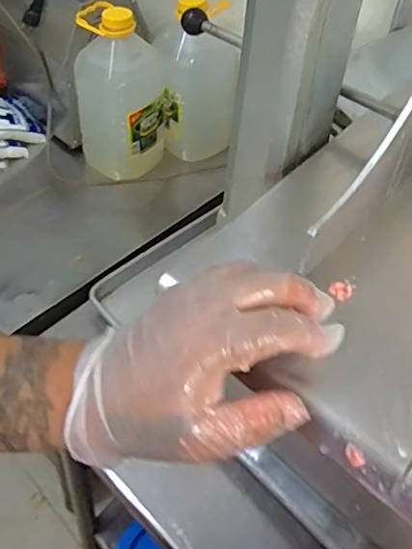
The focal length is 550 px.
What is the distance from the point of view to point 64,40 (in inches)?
37.65

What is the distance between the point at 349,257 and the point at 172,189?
0.667 meters

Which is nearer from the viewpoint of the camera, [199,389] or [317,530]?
[199,389]

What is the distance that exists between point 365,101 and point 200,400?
13.97 inches

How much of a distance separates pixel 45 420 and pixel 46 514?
4.006 ft

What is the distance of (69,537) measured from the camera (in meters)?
1.410

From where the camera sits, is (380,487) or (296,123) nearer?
(380,487)

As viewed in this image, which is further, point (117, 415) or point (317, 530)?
point (317, 530)

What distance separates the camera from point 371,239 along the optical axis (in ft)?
1.411

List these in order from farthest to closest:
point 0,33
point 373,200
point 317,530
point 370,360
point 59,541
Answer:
1. point 59,541
2. point 0,33
3. point 317,530
4. point 373,200
5. point 370,360

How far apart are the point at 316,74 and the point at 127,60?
1.711 ft

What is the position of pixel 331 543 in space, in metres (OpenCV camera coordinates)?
(0.131, 0.271, 0.640)

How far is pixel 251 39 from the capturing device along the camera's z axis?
422mm

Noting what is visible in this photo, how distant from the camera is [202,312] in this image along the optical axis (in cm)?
31.5

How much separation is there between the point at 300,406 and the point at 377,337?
8.1cm

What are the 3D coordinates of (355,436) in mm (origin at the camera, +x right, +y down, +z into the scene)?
(86, 89, 340)

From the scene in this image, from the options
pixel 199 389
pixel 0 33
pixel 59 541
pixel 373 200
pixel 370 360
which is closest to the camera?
pixel 199 389

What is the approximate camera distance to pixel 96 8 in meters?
0.854

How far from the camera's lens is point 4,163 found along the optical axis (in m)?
1.009

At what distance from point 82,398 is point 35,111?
3.060ft

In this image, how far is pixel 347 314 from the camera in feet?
1.253

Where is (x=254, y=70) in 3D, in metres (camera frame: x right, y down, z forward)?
(0.041, -0.172, 0.437)

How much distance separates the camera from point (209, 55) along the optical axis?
3.062 feet
